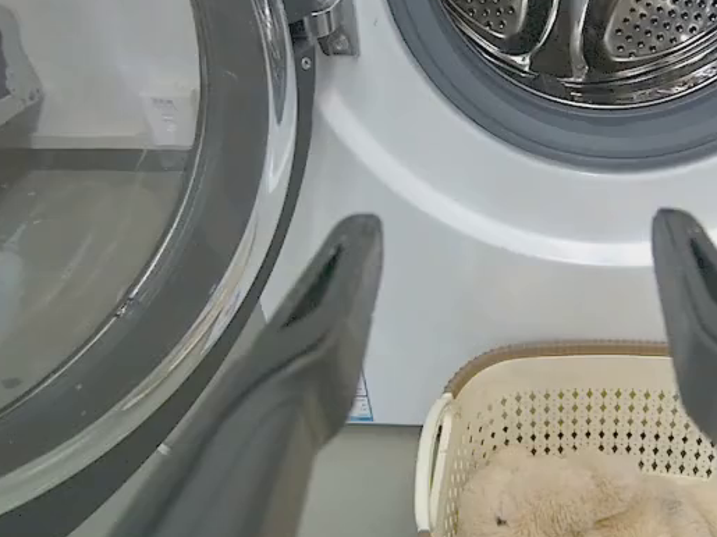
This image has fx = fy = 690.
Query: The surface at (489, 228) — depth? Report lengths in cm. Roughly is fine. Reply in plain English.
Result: The surface at (489, 228) sits 54 centimeters from the camera.
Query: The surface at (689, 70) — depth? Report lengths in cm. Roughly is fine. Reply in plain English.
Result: The surface at (689, 70) sits 45 centimeters from the camera.
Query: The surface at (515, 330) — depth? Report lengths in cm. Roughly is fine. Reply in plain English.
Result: The surface at (515, 330) sits 59 centimeters from the camera.
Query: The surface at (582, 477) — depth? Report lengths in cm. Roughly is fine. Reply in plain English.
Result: The surface at (582, 477) sits 48 centimeters from the camera.
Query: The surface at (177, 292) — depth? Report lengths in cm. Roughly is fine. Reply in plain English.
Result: The surface at (177, 292) sits 39 centimeters from the camera.
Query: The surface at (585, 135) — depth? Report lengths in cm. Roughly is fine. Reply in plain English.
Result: The surface at (585, 135) sits 49 centimeters from the camera.
